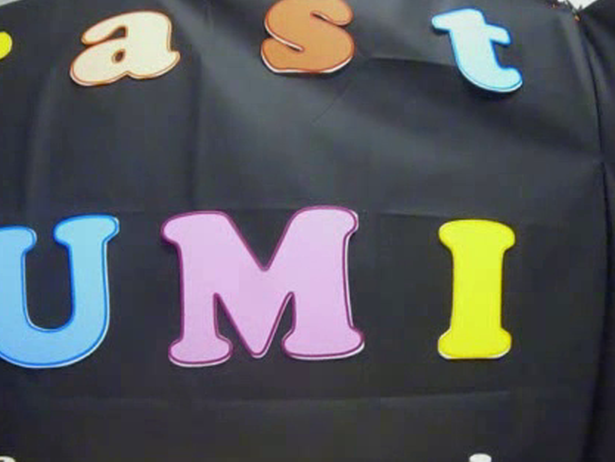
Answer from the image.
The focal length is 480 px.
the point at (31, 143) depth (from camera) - 855 mm
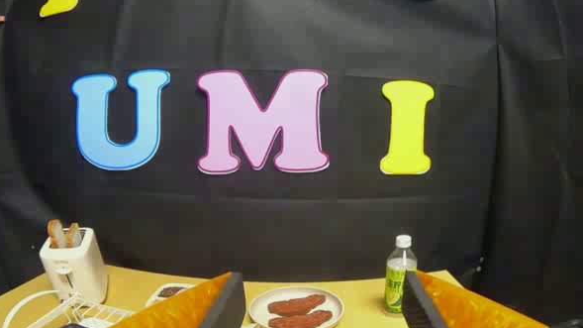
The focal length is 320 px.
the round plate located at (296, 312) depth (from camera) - 627 mm
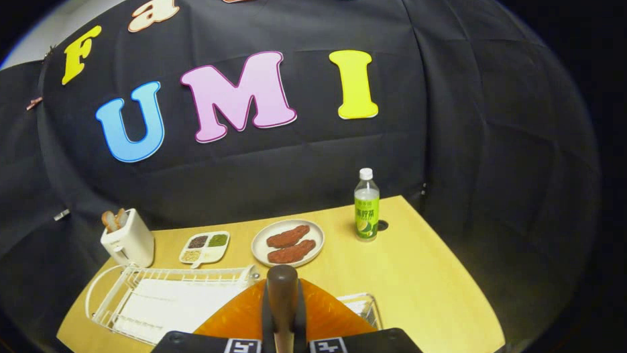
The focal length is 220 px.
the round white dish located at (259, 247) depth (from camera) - 564 mm
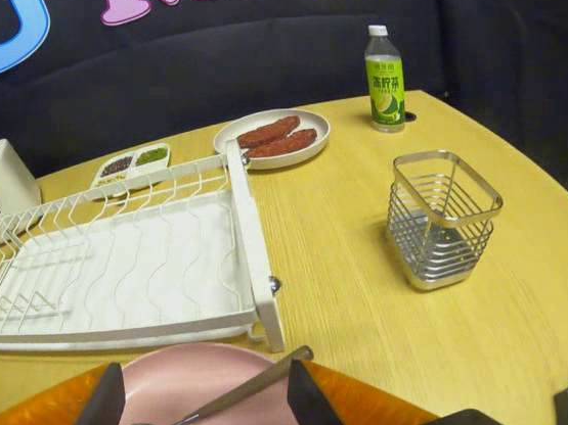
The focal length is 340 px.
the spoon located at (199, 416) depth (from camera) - 203 mm
